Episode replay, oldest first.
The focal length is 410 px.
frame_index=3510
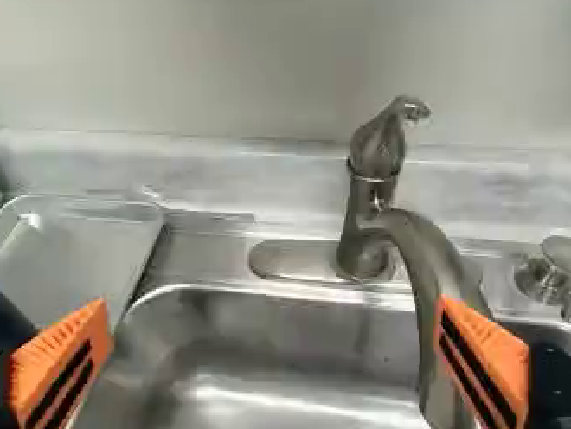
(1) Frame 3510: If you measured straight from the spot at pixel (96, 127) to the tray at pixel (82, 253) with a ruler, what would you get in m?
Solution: 0.163 metres
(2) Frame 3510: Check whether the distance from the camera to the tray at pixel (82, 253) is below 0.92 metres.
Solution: Yes
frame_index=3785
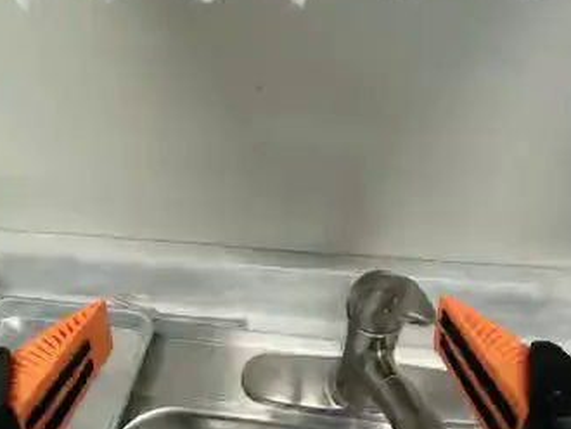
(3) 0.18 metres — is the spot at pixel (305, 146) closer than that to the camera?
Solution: No
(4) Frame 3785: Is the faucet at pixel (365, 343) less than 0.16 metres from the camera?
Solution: No
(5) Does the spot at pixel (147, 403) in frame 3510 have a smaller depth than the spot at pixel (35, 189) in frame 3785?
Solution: No
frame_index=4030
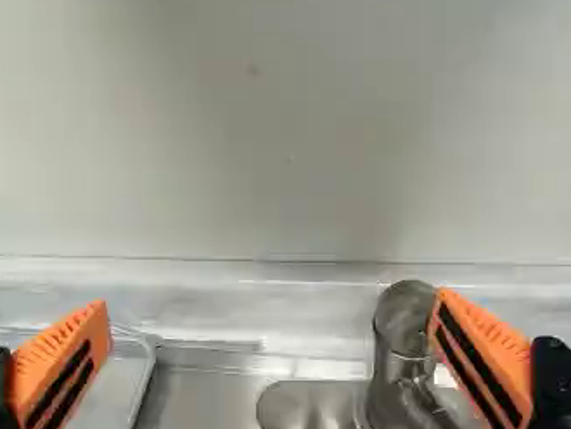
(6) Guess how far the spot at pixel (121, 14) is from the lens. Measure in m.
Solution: 0.257 metres
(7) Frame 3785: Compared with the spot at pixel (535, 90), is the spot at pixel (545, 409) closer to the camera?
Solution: Yes
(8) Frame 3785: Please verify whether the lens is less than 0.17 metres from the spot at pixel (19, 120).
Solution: No
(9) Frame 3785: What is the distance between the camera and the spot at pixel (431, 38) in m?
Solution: 0.282 metres
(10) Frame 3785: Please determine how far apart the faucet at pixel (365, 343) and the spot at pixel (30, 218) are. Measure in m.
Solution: 0.415 metres
